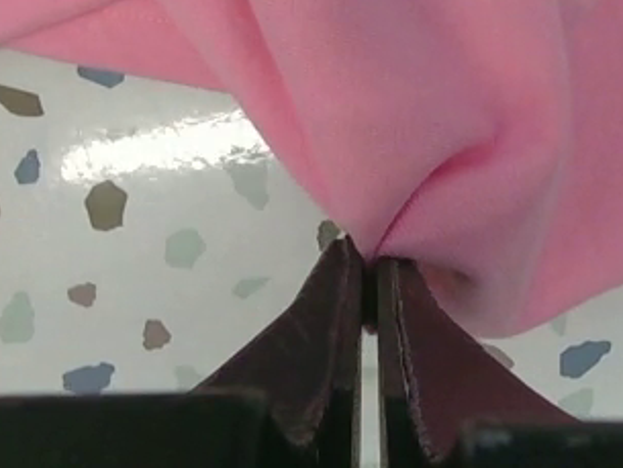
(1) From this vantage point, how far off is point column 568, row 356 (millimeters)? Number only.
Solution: 216
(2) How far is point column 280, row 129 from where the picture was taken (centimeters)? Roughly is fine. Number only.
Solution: 18
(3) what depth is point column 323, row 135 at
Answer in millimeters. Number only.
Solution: 157
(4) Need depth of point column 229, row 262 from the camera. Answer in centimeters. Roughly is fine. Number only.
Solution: 23
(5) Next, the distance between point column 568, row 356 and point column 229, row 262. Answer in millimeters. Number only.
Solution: 96
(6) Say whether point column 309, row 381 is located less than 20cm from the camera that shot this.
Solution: Yes.
